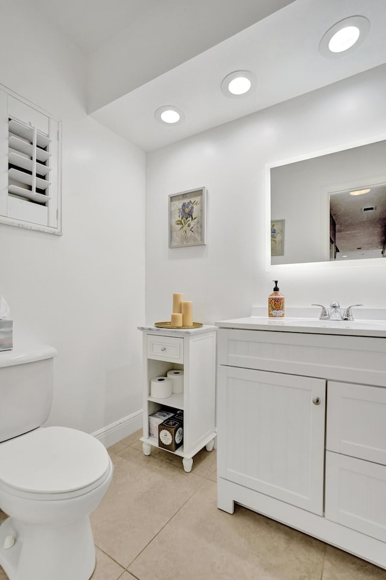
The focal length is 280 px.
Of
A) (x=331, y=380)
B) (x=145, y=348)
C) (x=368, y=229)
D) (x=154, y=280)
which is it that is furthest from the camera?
(x=154, y=280)

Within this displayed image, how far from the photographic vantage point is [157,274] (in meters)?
2.15

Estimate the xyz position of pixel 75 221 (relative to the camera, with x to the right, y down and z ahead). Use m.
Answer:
(-0.72, -0.42, 1.68)

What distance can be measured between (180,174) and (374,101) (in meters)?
1.20

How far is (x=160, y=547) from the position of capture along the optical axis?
111cm

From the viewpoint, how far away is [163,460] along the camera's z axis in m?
1.71

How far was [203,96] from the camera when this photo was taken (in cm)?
162

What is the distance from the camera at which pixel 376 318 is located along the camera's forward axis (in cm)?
135

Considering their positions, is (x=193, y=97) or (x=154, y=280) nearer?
(x=193, y=97)

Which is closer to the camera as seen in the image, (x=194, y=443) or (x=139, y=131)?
(x=194, y=443)

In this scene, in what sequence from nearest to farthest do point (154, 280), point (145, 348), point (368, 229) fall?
point (368, 229) < point (145, 348) < point (154, 280)

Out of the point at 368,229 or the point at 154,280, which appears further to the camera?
the point at 154,280

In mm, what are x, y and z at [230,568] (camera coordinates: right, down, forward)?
(139, 1032, 1024)

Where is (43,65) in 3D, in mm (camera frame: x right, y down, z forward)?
(-824, -1240, 1528)

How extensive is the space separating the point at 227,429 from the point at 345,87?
1846 mm

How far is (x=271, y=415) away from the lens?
3.83 ft

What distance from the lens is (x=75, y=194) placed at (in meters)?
1.69

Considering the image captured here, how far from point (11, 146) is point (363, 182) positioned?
1.80 metres

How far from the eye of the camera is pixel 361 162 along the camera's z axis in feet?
4.75

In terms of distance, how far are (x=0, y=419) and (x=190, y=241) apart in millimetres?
1434

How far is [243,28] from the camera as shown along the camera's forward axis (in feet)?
3.96

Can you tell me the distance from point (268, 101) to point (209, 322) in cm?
141

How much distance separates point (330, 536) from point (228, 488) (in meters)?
0.42
